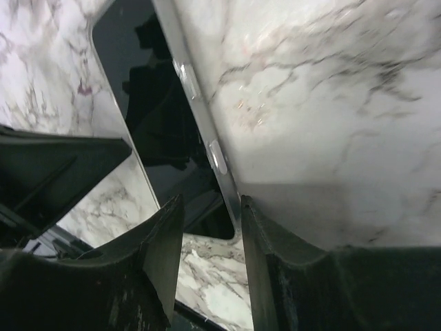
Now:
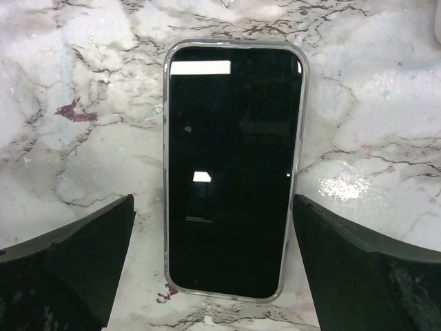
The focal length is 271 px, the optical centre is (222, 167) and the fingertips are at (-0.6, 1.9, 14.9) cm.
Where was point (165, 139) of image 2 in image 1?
[112, 95]
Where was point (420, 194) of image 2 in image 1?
[340, 104]
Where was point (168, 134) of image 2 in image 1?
[111, 89]
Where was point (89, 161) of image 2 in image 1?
[100, 124]
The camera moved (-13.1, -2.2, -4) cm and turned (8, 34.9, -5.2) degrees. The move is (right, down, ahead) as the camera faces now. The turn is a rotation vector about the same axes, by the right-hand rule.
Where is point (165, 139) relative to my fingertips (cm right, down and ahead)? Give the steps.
In image 1: (112, 95)
Lens distortion: small
With the camera's turn undone = (112, 95) rotated by (-8, -34.9, 5.2) degrees = (-167, 76)
Disparity in x = -167 - 165 = -332 px
Pixels from centre = -167 - 222 = -389 px
Depth = (focal length * move right - pixels from centre * move ahead) / disparity = (271 * (-13.1) - (-389) * (-4)) / (-332) = (-3550.1 - 1556) / (-332) = -5106.1 / (-332) = 15.4 cm
Right of the camera = (x - centre x) * depth / focal length = (165 - 222) * 15.4 / 271 = -3.2 cm
Down from the camera = (y - centre y) * depth / focal length = (139 - 167) * 15.4 / 271 = -1.6 cm
From the fingertips = (right, down, depth) - fingertips = (-3.2, -1.6, 15.4) - (-0.6, 1.9, 14.9) = (-2.6, -3.5, 0.5) cm
If I closed now, would that point be between the fingertips? no
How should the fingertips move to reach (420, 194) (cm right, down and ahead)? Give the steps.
In image 1: (340, 104)
Lens distortion: small
With the camera's turn undone = (340, 104) rotated by (-8, -34.9, 5.2) degrees = (170, 149)
Disparity in x = 170 - 420 = -250 px
Pixels from centre = 170 - 222 = -52 px
Depth = (focal length * move right - pixels from centre * move ahead) / disparity = (271 * (-13.1) - (-52) * (-4)) / (-250) = (-3550.1 - 208) / (-250) = -3758.1 / (-250) = 15.0 cm
Right of the camera = (x - centre x) * depth / focal length = (420 - 222) * 15.0 / 271 = 11.0 cm
Down from the camera = (y - centre y) * depth / focal length = (194 - 167) * 15.0 / 271 = 1.5 cm
From the fingertips = (right, down, depth) - fingertips = (11.0, 1.5, 15.0) - (-0.6, 1.9, 14.9) = (11.6, -0.4, 0.1) cm
If I closed now, would that point be between the fingertips? no
